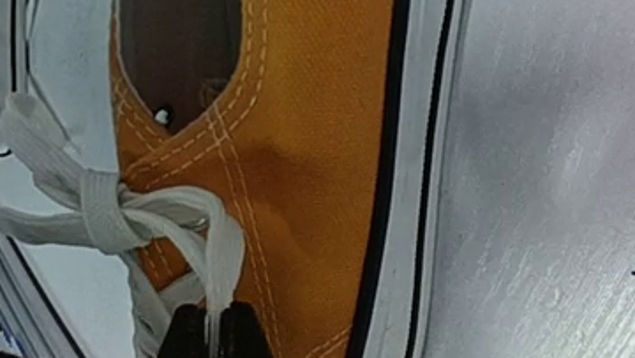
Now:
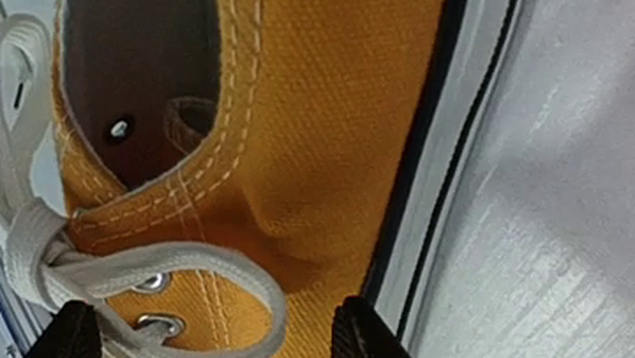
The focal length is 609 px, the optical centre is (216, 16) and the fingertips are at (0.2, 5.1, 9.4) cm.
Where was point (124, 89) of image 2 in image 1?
[166, 71]
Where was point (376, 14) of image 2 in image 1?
out of view
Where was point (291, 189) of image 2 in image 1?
[304, 98]
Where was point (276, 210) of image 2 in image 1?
[295, 122]
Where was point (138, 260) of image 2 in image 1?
[186, 190]
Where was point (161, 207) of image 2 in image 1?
[202, 140]
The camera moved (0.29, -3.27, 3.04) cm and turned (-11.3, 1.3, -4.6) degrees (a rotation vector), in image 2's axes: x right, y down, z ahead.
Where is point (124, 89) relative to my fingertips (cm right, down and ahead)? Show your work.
Match in image 1: (166, 71)
Lens distortion: small
Without the rotation = (166, 71) rotated by (11.3, -1.3, 4.6) degrees = (152, -54)
Shift in y = -54 - 89 = -143 px
Pixels from centre = -54 - 16 = -70 px
Depth = (focal length · move down - pixels from centre · move ahead) / shift = (609 · (-3.27) - (-70) · 3.04) / (-143) = (-1991.43 - (-212.8)) / (-143) = -1778.63 / (-143) = 12.4 cm
Right of the camera = (x - centre x) · depth / focal length = (124 - 216) · 12.4 / 609 = -1.9 cm
Down from the camera = (y - centre y) · depth / focal length = (89 - 16) · 12.4 / 609 = 1.5 cm
Offset = (right, down, depth) - fingertips = (-1.9, 1.5, 12.4) - (0.2, 5.1, 9.4) = (-2.1, -3.6, 3.0) cm
Between the fingers? no
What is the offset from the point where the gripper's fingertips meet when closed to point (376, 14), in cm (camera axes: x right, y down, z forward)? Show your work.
Match in image 1: out of view, so can't triangulate
Estimated depth ≈ 7.6 cm
Right of the camera = (x - centre x) · depth / focal length = (376 - 216) · 7.6 / 609 = 2.0 cm
Down from the camera = (y - centre y) · depth / focal length = (14 - 16) · 7.6 / 609 = 0.0 cm
Offset = (right, down, depth) - fingertips = (2.0, 0.0, 7.6) - (0.2, 5.1, 9.4) = (1.8, -5.1, -1.8) cm
Between the fingers? no
